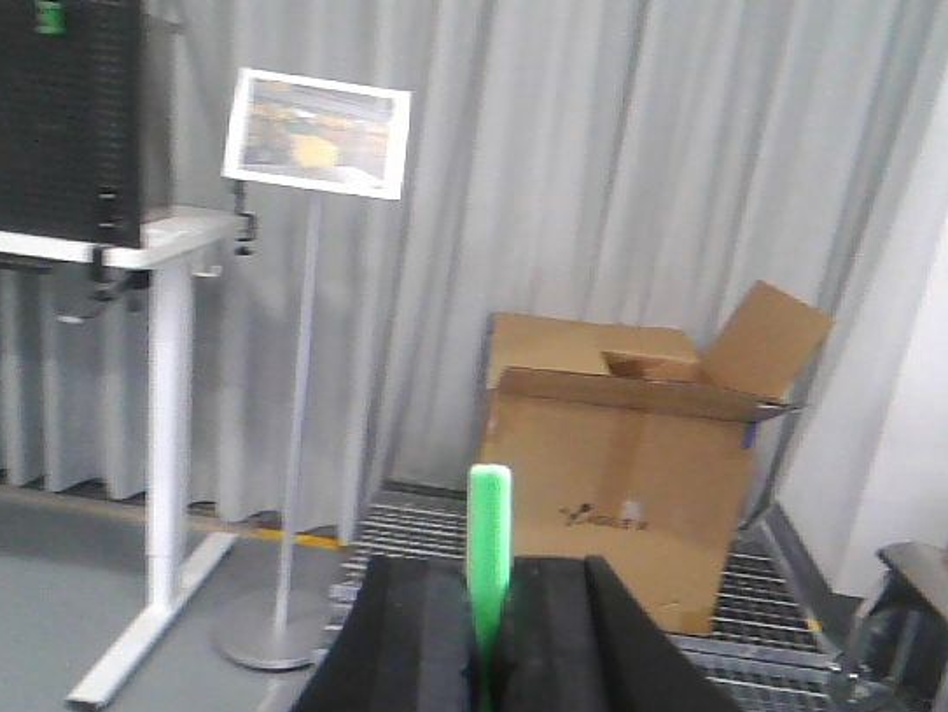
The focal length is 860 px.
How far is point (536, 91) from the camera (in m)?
1.98
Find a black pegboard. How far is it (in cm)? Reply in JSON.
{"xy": [34, 114], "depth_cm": 134.9}
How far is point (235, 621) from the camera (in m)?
1.87
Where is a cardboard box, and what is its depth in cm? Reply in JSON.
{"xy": [620, 427], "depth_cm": 156.5}
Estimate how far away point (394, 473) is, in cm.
231.3
